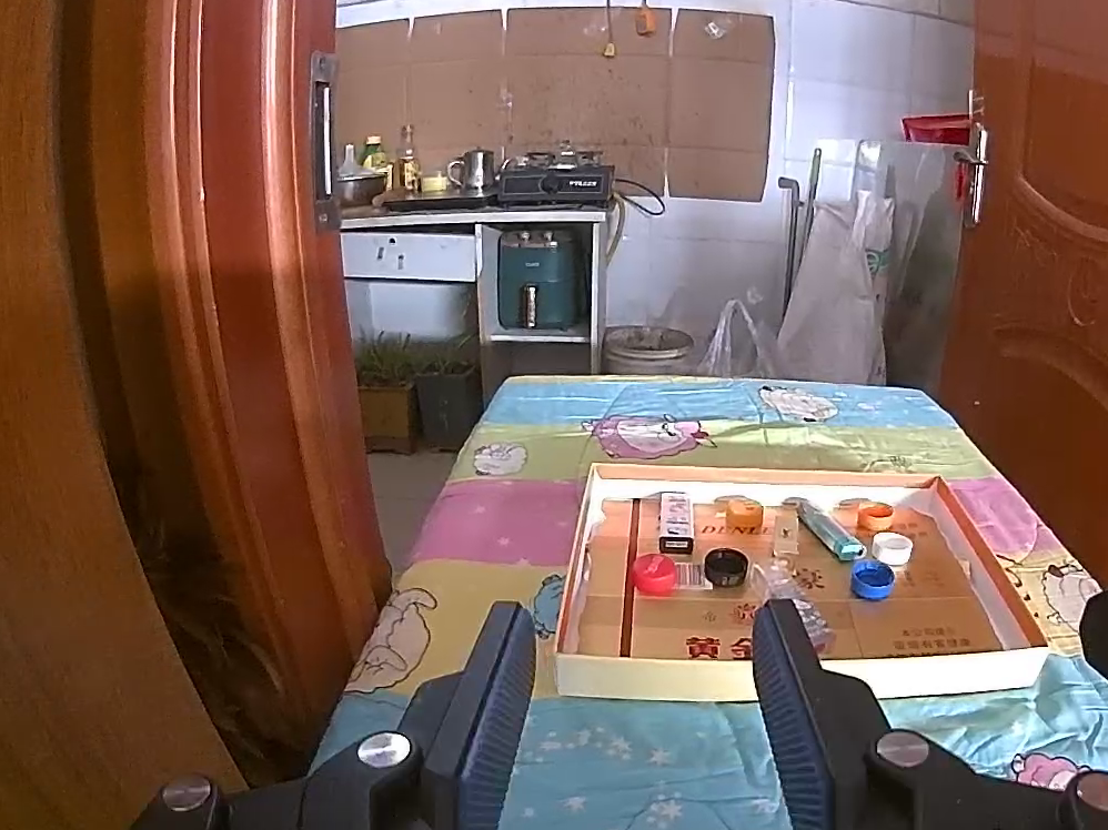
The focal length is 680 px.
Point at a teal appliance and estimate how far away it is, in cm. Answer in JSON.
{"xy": [534, 270], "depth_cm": 189.1}
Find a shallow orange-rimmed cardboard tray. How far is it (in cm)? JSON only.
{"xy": [954, 626], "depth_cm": 41.8}
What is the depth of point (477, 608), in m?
0.428
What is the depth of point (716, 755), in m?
0.330
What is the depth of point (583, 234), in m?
1.867
